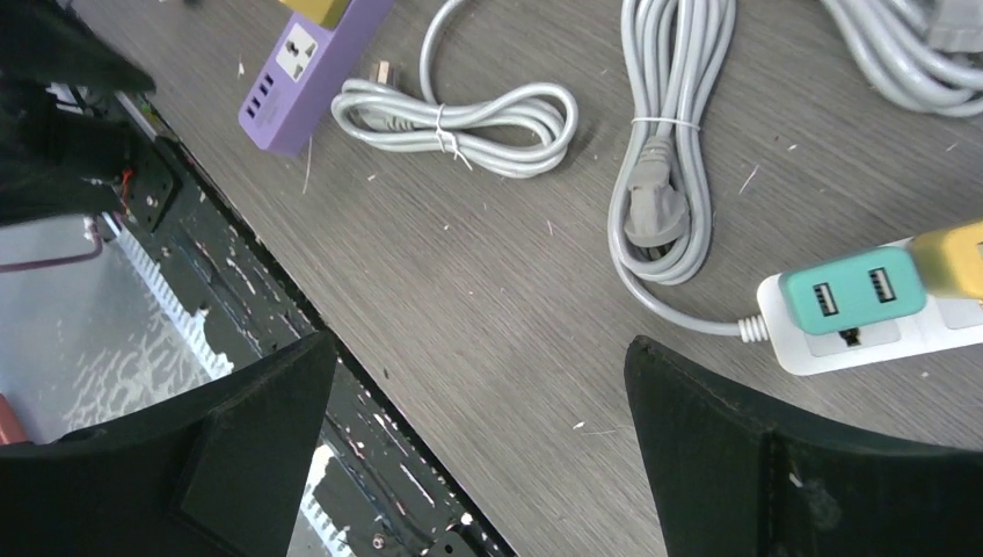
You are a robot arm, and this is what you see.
Suppose the image is mirrored so that its left and right trade places. Is the yellow plug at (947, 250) then on the left or right side? left
After a vertical cut through the gripper's center, which piece, left or right, should I keep to get rid of the teal adapter? left
